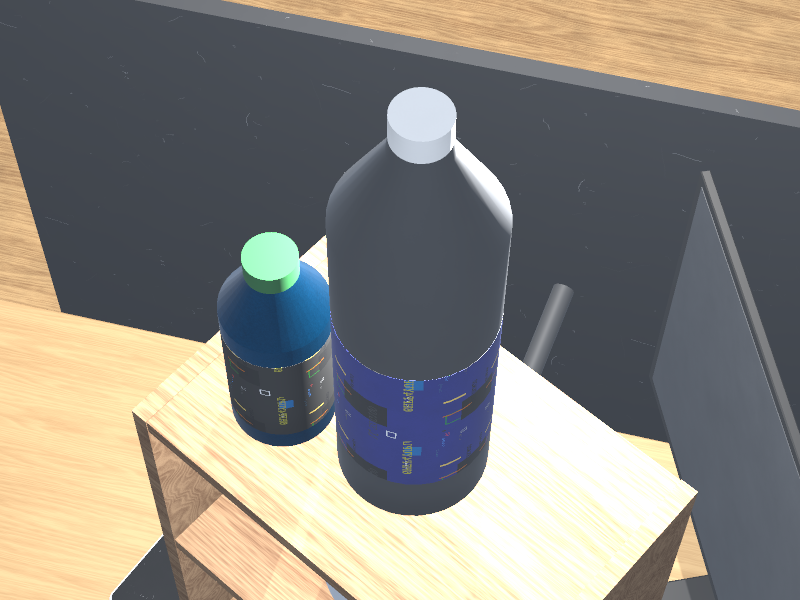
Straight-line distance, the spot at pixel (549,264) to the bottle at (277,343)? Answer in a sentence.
The distance separating the spot at pixel (549,264) and the bottle at (277,343) is roughly 3.3ft.

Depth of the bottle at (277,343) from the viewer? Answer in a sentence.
In camera coordinates, the bottle at (277,343) has a depth of 3.1ft.

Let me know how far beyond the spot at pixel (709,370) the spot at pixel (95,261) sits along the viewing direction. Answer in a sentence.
With the spot at pixel (709,370) set to zero depth, the spot at pixel (95,261) sits at 2.2ft.

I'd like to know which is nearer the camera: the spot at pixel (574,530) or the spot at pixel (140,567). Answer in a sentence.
The nearer to the camera, of the spot at pixel (574,530) and the spot at pixel (140,567), is the spot at pixel (574,530).

